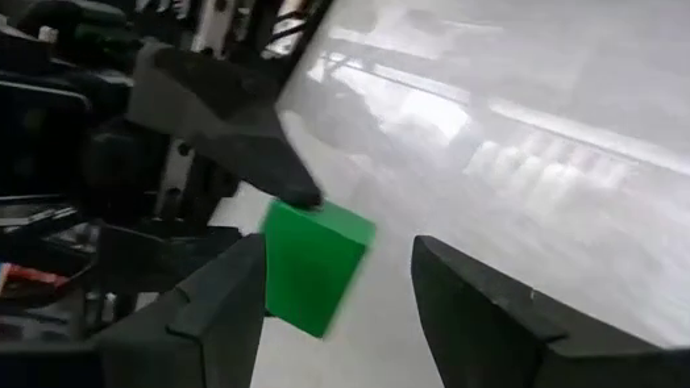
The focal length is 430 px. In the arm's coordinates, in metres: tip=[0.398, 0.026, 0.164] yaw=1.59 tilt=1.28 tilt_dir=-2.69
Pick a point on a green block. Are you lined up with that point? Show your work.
Green block: at (318, 240)
Where the gripper would land if it went straight down: (642, 370)
Gap right in the image ≈ -0.012 m
Gap up in the image ≈ 0.011 m
Image right, in the arm's axes = (cos(yaw), sin(yaw)) = (cos(1.59), sin(1.59)) = (-0.019, 1.000)
Image up, in the arm's axes = (-sin(yaw), cos(yaw)) = (-1.000, -0.019)
Move = gap right · image right + gap up · image up = -0.012 · (-0.019, 1.000) + 0.011 · (-1.000, -0.019) = (-0.011, -0.012) m
Goal = tip + move = (0.398, 0.026) + (-0.011, -0.012) = (0.387, 0.014) m
Length of the move = √((-0.011)² + (-0.012)²) = 0.016 m
Lined up (within 0.02 m)? 0.016 < 0.02, so yes
